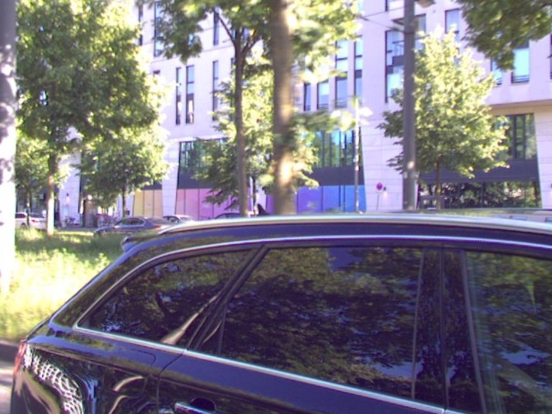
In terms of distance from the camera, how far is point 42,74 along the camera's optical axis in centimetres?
2767

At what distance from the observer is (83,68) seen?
27.0 m

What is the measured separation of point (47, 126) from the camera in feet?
91.6

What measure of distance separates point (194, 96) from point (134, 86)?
3044 cm

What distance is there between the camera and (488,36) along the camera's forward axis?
17.9 meters

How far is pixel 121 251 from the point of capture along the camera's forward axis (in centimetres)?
2305

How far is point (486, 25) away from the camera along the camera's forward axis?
1889 cm

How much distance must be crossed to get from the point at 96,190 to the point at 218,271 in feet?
91.5

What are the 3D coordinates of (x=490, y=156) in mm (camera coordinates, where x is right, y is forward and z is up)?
(8682, 30927, 1989)

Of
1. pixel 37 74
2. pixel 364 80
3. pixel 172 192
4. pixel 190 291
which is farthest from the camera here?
pixel 172 192

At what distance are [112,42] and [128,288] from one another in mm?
20999

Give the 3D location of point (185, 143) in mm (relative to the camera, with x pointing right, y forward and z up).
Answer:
(-7204, 59095, 4913)

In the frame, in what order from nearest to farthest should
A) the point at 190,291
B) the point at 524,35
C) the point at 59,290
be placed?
the point at 59,290 < the point at 190,291 < the point at 524,35

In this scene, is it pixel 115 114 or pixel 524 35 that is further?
pixel 115 114

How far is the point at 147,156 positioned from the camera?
43947 mm

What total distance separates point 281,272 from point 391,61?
1199 inches

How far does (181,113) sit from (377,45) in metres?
18.2

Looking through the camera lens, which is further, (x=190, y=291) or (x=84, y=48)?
(x=84, y=48)

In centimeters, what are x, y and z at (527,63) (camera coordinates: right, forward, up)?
(1338, 4050, 746)

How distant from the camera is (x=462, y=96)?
2984 centimetres

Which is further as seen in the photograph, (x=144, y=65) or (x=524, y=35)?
(x=144, y=65)

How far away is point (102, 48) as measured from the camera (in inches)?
1089

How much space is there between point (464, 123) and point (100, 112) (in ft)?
46.4
